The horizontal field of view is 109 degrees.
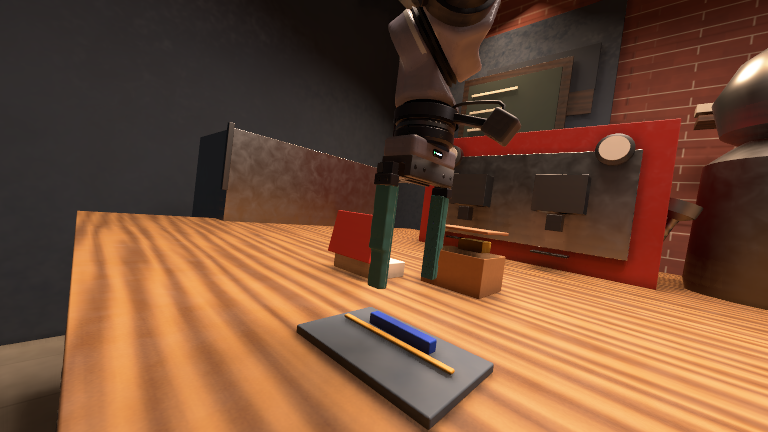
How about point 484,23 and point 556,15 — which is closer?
point 484,23

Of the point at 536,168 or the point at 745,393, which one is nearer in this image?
the point at 745,393

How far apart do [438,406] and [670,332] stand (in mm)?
542

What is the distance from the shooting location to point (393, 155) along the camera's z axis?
0.908 feet

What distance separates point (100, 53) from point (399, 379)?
264.0cm

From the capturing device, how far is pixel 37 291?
1.683 m

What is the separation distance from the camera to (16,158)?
5.169 ft

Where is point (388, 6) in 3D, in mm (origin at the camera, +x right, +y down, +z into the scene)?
(57, -2643, 3522)

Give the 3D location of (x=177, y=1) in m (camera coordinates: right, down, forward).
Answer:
(-1.490, -1.548, 2.015)

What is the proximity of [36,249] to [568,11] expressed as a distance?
4.300 m

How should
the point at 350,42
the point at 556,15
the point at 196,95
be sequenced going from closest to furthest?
the point at 196,95
the point at 556,15
the point at 350,42

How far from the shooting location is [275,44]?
2.553m

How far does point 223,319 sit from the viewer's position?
328mm

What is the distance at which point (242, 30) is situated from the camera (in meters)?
2.343

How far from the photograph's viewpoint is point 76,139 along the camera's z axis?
1.732 metres

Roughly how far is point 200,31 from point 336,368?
9.141 ft

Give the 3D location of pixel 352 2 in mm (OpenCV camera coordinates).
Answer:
(-352, -2385, 3119)

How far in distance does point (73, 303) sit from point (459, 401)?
0.432 m

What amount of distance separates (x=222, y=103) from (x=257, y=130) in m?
0.329

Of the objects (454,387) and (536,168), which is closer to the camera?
(454,387)

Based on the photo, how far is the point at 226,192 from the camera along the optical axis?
1.341 m

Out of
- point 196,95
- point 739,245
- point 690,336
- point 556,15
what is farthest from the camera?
point 556,15

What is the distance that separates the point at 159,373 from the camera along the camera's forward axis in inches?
8.74
